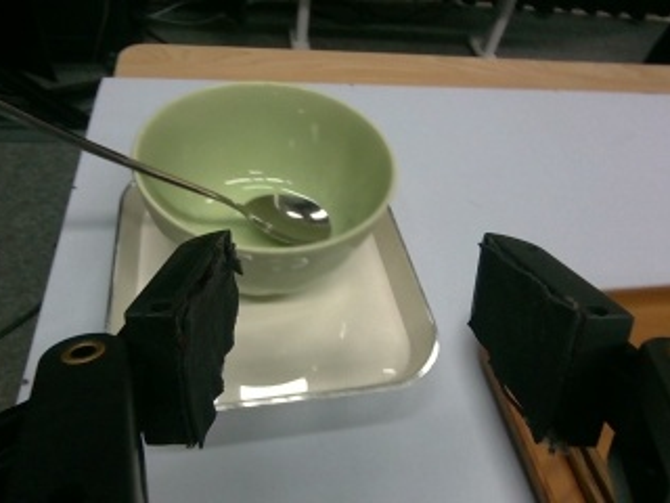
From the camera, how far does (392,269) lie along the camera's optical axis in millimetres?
251

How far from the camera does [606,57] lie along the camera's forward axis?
1.945m

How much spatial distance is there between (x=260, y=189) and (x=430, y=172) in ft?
0.410

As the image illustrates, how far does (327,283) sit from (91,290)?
0.396 feet

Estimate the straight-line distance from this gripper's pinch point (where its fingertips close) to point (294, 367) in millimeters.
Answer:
111

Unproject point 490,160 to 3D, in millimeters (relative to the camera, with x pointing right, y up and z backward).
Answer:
(115, 67, -341)

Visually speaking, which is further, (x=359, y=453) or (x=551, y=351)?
(x=359, y=453)

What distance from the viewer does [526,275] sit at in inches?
3.34

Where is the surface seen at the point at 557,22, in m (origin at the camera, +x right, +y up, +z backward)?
(1.026, 1.059, -2.130)

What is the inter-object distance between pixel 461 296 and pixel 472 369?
43 millimetres

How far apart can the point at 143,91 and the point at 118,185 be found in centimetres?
10.3

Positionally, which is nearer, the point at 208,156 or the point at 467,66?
the point at 208,156

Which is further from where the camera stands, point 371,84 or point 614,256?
point 371,84

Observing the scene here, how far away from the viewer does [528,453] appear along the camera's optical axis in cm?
19.2

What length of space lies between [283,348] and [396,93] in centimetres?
25.7

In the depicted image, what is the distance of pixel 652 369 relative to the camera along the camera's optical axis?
66 mm

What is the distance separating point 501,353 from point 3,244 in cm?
109.5

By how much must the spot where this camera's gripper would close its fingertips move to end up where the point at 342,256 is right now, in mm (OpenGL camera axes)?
(-2, 4, -86)

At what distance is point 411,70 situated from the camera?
45.4 centimetres

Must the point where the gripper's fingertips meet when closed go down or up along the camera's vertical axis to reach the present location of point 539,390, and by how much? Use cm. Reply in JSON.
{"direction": "down", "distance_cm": 1.8}

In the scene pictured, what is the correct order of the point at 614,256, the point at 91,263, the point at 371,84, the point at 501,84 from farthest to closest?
the point at 501,84
the point at 371,84
the point at 614,256
the point at 91,263

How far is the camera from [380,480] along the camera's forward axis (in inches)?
7.31

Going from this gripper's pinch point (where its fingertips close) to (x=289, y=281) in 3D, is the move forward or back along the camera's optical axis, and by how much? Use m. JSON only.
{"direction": "forward", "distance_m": 0.087}

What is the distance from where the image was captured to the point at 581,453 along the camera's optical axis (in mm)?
202

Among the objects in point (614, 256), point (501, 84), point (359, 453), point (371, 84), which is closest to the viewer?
point (359, 453)

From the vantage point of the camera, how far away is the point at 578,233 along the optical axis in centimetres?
30.3

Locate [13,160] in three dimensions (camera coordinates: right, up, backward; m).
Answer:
(-0.781, 0.221, -1.054)
